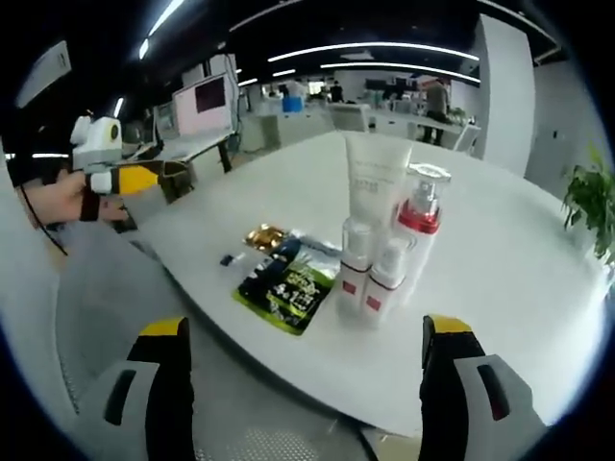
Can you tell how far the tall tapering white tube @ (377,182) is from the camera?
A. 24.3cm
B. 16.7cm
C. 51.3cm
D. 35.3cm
B.
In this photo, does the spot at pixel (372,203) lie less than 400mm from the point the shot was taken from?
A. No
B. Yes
B.
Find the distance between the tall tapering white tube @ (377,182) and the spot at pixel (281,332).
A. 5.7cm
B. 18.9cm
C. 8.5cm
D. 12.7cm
B.
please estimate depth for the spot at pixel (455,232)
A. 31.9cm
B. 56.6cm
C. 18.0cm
A.
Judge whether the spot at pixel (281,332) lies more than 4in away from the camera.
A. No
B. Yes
B.
